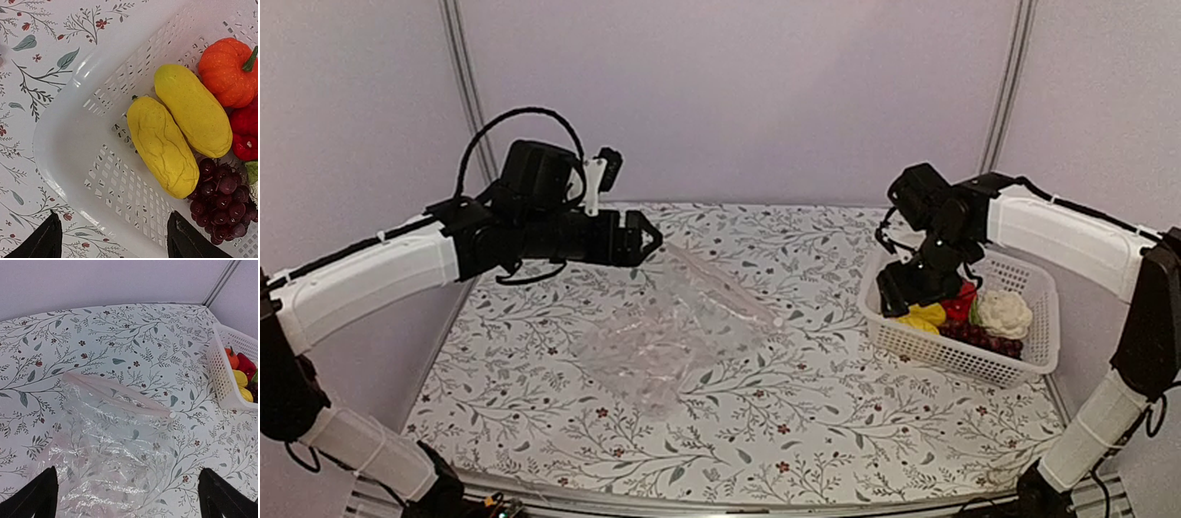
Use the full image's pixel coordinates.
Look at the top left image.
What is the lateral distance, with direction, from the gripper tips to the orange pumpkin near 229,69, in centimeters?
right 12
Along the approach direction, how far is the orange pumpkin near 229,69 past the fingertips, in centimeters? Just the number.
10
